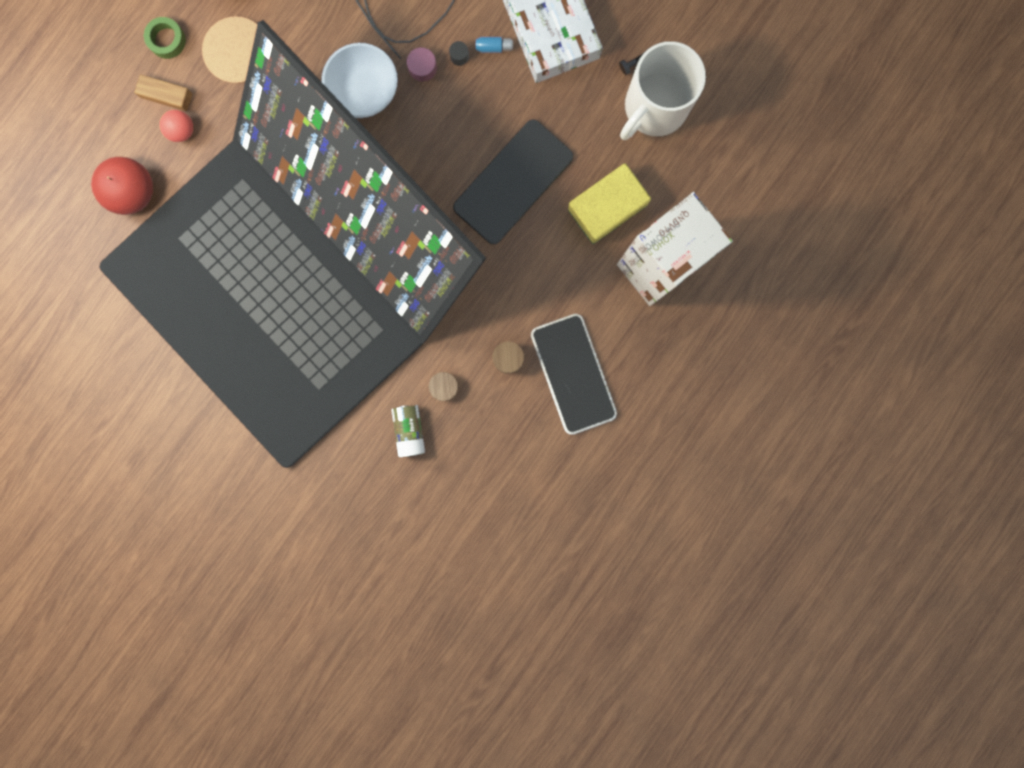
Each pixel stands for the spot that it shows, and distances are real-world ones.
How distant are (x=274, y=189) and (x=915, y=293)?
32.68 inches

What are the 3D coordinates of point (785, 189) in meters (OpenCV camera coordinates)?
(0.352, -0.250, 1.249)

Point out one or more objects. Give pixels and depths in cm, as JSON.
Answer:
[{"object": "bowl", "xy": [361, 78], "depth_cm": 124.9}, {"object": "block", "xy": [163, 93], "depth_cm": 123.1}]

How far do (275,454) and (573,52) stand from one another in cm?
62.9

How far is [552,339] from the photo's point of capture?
1236 millimetres

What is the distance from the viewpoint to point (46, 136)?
1.251 m

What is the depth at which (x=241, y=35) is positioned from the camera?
1251 mm

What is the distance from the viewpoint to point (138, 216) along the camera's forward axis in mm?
1249

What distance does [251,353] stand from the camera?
123.2 centimetres

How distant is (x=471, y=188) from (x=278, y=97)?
0.263 meters

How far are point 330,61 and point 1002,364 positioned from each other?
3.078 feet

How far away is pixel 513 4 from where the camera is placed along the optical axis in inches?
47.97

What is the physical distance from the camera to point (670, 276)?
1.043m

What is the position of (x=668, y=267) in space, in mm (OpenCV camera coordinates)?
(168, -125, 1043)

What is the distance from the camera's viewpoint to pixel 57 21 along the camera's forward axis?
4.119ft
